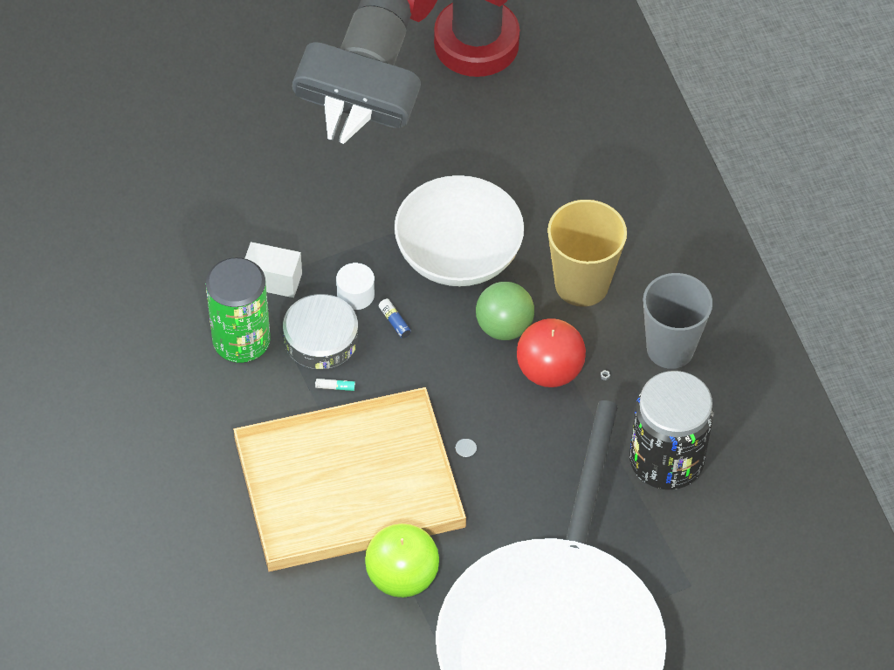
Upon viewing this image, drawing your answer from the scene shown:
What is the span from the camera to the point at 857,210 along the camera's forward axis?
13.280 feet

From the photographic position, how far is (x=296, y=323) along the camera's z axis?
112.87 inches

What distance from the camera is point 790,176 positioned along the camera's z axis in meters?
4.084

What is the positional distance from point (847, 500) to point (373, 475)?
52.3 cm

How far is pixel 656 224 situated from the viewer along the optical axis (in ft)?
9.819

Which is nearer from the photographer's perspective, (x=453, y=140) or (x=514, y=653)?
(x=514, y=653)

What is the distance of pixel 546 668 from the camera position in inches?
105.00

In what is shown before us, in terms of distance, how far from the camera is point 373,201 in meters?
3.007

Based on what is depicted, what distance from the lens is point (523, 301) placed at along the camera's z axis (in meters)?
2.857

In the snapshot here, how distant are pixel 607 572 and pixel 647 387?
7.97 inches

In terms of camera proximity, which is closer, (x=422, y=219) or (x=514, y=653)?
(x=514, y=653)

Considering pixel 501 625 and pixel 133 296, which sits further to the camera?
pixel 133 296

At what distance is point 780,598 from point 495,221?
572mm

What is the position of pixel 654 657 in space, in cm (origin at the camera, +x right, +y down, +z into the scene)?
(21.6, 33.7, 264.5)

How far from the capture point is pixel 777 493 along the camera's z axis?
2.793 meters

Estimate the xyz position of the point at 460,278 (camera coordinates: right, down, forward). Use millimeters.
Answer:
(15, -64, 2883)

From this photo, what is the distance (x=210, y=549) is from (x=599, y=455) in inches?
17.04

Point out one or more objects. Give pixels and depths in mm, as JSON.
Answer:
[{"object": "tray", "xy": [347, 477], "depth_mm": 2793}, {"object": "cup", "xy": [585, 249], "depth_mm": 2939}]
